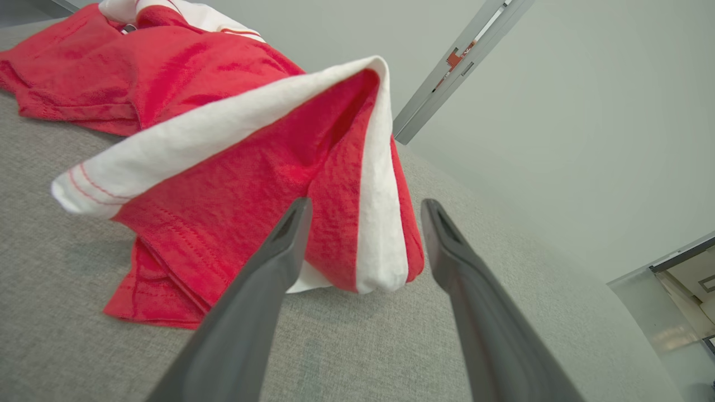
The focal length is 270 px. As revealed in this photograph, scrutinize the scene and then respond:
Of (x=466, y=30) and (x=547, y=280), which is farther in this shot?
(x=466, y=30)

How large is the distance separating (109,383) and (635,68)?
93.1cm

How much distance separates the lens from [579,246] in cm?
90.7

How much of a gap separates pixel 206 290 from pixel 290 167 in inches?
2.89

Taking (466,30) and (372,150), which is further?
(466,30)

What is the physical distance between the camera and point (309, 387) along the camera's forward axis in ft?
0.50

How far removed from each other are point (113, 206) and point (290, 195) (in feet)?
0.24

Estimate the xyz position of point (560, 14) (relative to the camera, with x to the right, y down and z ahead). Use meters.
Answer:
(0.417, -0.367, 0.538)

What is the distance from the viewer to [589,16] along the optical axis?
0.53 m

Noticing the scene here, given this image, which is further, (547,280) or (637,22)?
(637,22)

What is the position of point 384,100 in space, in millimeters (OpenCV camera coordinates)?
(12, -42, 124)

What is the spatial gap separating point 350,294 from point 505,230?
329mm

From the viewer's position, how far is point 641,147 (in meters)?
0.67

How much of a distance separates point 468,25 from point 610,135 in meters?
0.47

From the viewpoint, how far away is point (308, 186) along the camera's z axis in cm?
14.2

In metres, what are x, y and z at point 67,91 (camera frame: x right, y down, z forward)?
(-0.184, -0.064, 0.162)

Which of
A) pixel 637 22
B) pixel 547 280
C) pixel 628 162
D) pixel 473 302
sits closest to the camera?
pixel 473 302

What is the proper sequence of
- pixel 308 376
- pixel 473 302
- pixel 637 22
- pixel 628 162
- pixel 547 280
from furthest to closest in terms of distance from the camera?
pixel 628 162
pixel 637 22
pixel 547 280
pixel 308 376
pixel 473 302

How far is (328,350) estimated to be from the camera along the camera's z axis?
0.17 m

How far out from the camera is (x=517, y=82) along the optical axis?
63.2 centimetres

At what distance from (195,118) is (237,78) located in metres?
0.10

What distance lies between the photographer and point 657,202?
759 mm

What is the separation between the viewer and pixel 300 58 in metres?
0.67
